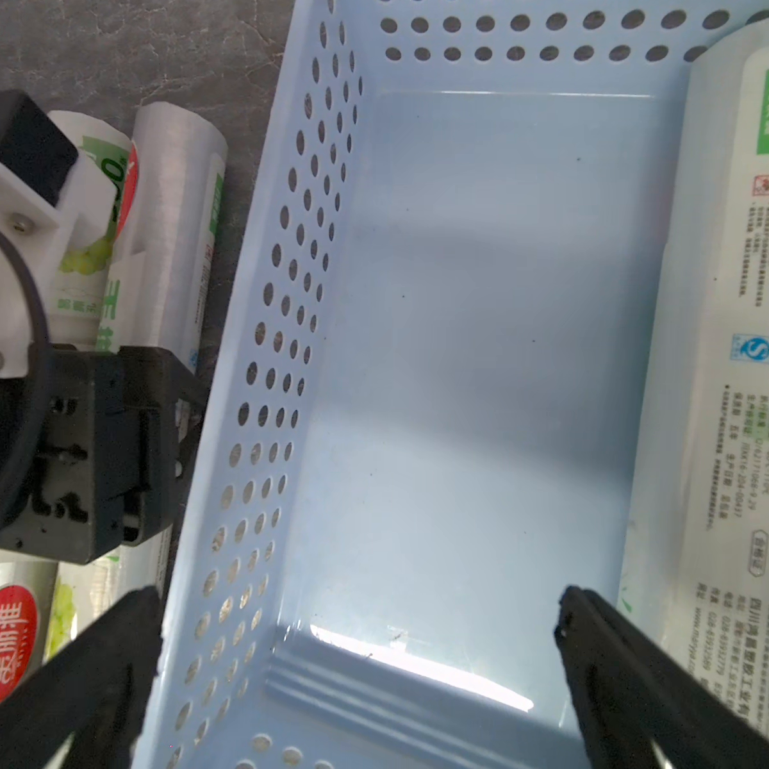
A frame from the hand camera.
right shift needed to reach the light blue basket at <410, 492>? (Y/N)
Y

In gripper-forward terms, how far away is the light blue basket at <410, 492> from the tips, in cm? No need to be exact.
about 10 centimeters

